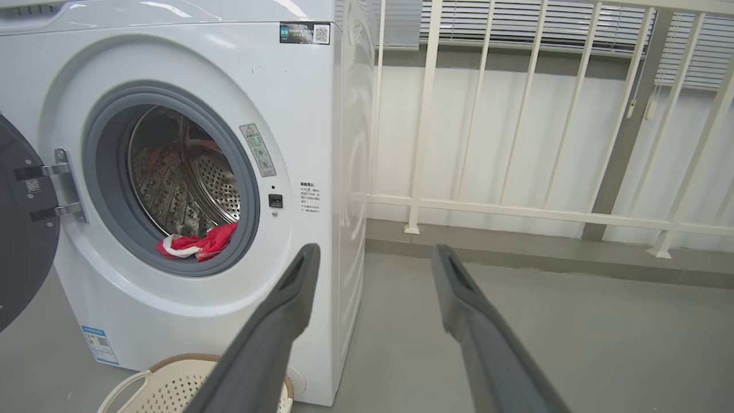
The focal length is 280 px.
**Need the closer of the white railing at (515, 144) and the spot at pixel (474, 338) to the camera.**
The spot at pixel (474, 338).

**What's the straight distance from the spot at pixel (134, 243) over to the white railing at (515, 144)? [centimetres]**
Roughly 138.0 cm.

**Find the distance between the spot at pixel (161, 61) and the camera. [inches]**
Roughly 16.1 in.

